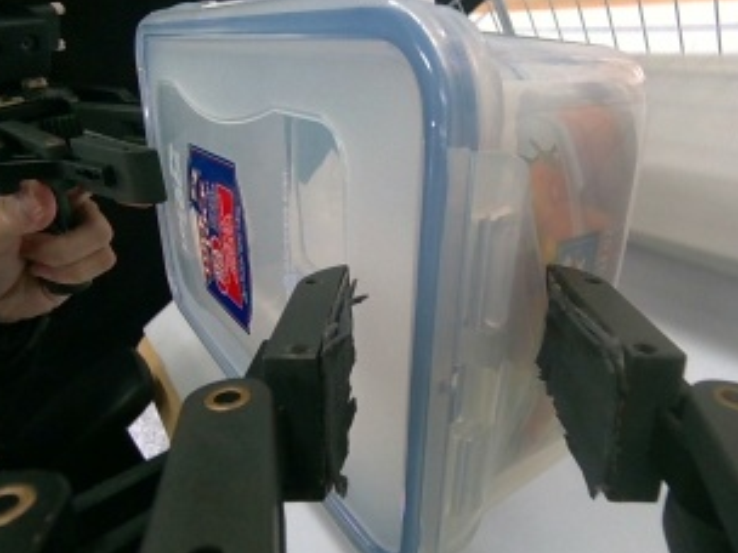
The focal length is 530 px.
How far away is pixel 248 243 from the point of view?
0.631 feet

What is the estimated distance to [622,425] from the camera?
7.0 centimetres

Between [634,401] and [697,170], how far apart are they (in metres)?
0.266

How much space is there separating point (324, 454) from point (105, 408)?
41.8cm

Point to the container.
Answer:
(302, 134)

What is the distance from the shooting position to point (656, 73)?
345mm

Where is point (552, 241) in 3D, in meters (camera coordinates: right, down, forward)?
(0.036, -0.007, 0.103)

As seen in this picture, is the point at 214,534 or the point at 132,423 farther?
the point at 132,423

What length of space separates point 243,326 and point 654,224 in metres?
0.216

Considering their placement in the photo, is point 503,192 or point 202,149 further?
point 202,149

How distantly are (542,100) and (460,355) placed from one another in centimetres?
4.7

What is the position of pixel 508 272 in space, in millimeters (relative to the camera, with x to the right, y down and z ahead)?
(24, -1, 90)

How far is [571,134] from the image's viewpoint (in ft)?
0.320

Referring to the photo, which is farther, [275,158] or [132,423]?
[132,423]

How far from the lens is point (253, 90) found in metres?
0.164

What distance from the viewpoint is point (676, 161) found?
0.290m

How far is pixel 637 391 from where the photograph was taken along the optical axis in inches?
2.71

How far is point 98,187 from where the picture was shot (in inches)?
9.33
